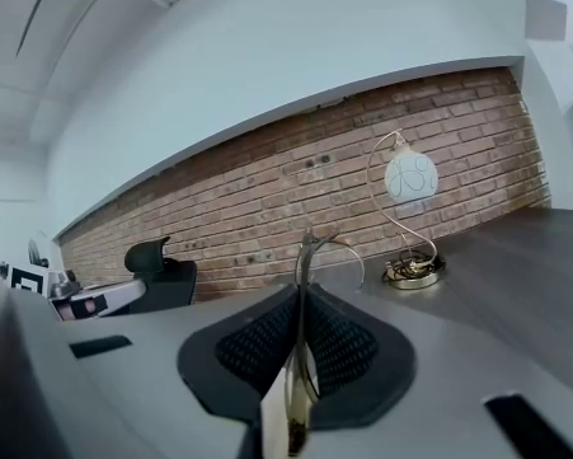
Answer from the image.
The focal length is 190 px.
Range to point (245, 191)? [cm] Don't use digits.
Ninety centimetres.
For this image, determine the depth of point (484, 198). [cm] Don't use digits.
Fifty-six centimetres.
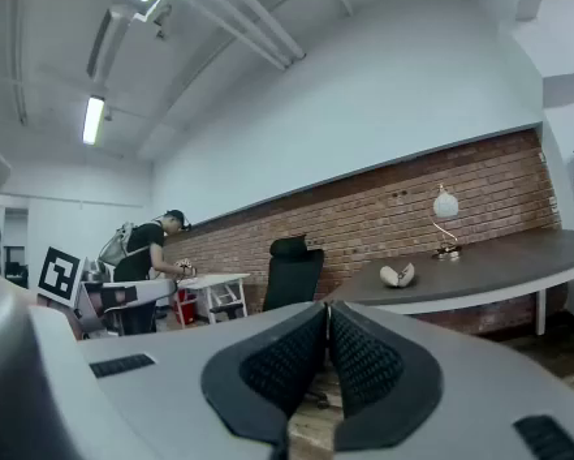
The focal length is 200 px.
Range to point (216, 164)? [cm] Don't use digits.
Two hundred forty-one centimetres.
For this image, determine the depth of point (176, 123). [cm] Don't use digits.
Three hundred two centimetres.
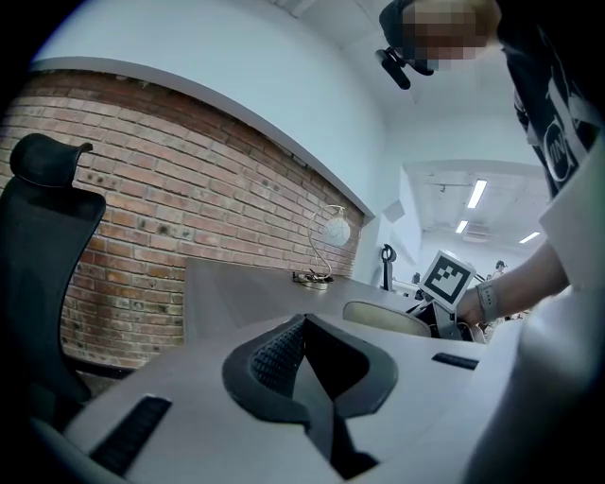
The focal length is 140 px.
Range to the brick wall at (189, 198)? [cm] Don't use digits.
Forty-nine centimetres.
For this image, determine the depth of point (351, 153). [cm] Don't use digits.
Ninety-nine centimetres.
